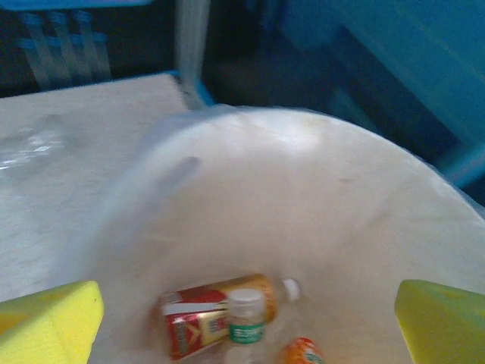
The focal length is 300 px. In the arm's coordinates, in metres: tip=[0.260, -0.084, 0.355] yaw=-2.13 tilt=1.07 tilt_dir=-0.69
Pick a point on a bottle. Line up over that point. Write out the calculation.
Bottle: pixel (245, 345)
Spot straight below the gripper: (187, 362)
Error right in the picture ≈ 0.057 m
Error up in the picture ≈ 0.012 m
Picture right, in the arm's axes = (cos(yaw), sin(yaw)) = (cos(-2.13), sin(-2.13)) = (-0.531, -0.848)
Picture up, in the arm's axes = (-sin(yaw), cos(yaw)) = (0.848, -0.531)
Move = error right · picture right + error up · picture up = 0.057 · (-0.531, -0.848) + 0.012 · (0.848, -0.531) = (-0.020, -0.055) m
New position = tip + move = (0.260, -0.084) + (-0.020, -0.055) = (0.240, -0.139) m
Length of the move = √((-0.020)² + (-0.055)²) = 0.059 m
Lined up before moving (within 0.02 m)? 0.059 ≥ 0.02, so no
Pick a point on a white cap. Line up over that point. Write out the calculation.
White cap: pixel (246, 302)
Spot straight below the gripper: (187, 362)
Error right in the picture ≈ 0.056 m
Error up in the picture ≈ 0.053 m
Picture right, in the arm's axes = (cos(yaw), sin(yaw)) = (cos(-2.13), sin(-2.13)) = (-0.531, -0.848)
Picture up, in the arm's axes = (-sin(yaw), cos(yaw)) = (0.848, -0.531)
Move = error right · picture right + error up · picture up = 0.056 · (-0.531, -0.848) + 0.053 · (0.848, -0.531) = (0.015, -0.076) m
New position = tip + move = (0.260, -0.084) + (0.015, -0.076) = (0.275, -0.160) m
Length of the move = √(0.015² + (-0.076)²) = 0.077 m
Lined up before moving (within 0.02 m)? 0.077 ≥ 0.02, so no
